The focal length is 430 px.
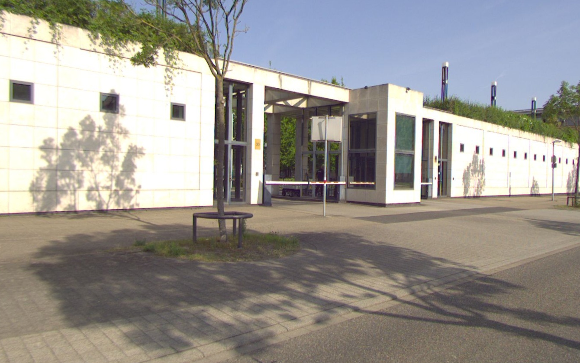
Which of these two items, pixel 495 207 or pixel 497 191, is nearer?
pixel 495 207

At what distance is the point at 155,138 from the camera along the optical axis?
14.9 m

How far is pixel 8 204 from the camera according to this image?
12.1 meters

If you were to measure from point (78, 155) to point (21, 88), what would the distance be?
2329mm

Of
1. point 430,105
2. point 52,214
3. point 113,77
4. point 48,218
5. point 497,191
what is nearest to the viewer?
point 48,218

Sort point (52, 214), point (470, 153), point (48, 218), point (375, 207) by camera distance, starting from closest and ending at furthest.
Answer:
1. point (48, 218)
2. point (52, 214)
3. point (375, 207)
4. point (470, 153)

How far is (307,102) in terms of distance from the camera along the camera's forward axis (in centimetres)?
2376

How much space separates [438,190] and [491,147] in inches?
232

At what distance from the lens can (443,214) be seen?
55.7 feet

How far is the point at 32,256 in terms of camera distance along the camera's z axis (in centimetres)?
725

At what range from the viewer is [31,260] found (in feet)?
22.9

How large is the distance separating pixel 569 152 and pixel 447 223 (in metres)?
40.4

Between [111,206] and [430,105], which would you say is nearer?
[111,206]

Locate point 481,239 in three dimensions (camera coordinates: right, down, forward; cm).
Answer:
(486, 142, 1085)

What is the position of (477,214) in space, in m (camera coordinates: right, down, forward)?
(7.66, 1.28, 17.43)

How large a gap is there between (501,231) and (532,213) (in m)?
8.00

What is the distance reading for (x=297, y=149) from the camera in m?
28.0

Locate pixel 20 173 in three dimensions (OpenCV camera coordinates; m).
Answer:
(-7.63, -0.23, 12.28)

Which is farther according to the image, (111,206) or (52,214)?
(111,206)

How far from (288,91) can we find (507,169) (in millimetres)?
23534

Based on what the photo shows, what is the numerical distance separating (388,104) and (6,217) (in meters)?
15.3

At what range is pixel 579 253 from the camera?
9467mm

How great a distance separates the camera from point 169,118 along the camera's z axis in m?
15.2
